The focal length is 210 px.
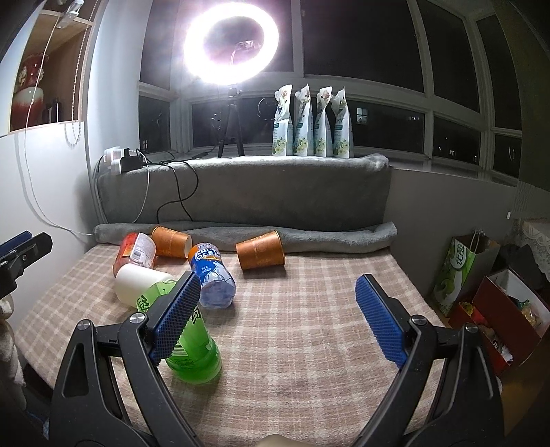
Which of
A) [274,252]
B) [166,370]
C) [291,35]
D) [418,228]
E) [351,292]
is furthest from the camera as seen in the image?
[291,35]

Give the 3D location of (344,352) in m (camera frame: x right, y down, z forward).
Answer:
(0.085, 0.167, 0.214)

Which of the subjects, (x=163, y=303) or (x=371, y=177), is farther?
(x=371, y=177)

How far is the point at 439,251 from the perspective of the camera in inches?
19.58

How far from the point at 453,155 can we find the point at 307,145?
1291 mm

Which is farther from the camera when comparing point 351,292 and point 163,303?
point 351,292

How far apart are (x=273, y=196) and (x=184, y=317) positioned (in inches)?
15.32

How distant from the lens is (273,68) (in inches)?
38.47

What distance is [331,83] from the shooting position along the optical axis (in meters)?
0.988

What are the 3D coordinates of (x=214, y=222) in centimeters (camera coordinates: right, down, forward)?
(-14.6, 1.2, 49.1)

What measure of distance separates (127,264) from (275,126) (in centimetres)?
52.3

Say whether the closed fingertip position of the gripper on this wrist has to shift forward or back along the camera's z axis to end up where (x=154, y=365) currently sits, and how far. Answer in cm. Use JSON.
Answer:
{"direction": "back", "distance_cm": 8.0}

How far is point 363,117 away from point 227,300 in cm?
120.7

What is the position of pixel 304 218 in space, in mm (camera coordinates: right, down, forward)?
(64, 1, 479)

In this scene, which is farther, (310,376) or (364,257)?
(364,257)

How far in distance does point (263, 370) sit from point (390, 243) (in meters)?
0.365

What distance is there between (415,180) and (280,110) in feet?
1.391

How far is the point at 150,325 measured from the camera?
0.066 metres

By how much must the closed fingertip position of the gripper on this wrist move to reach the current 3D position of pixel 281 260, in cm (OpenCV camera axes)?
(0.9, 4.1, 24.9)

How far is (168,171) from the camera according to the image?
0.453 m

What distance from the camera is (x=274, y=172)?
44.6 cm

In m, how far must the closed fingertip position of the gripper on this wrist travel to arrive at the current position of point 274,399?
0.157

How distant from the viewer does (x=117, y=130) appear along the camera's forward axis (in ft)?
1.857

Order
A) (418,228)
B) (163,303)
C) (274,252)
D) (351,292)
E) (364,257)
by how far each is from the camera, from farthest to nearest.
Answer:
1. (418,228)
2. (364,257)
3. (274,252)
4. (351,292)
5. (163,303)

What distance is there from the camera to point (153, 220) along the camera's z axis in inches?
19.87

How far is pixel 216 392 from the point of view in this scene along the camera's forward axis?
165 mm

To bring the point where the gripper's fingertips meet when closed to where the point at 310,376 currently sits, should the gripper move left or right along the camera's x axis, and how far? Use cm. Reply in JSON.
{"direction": "right", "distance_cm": 3.8}
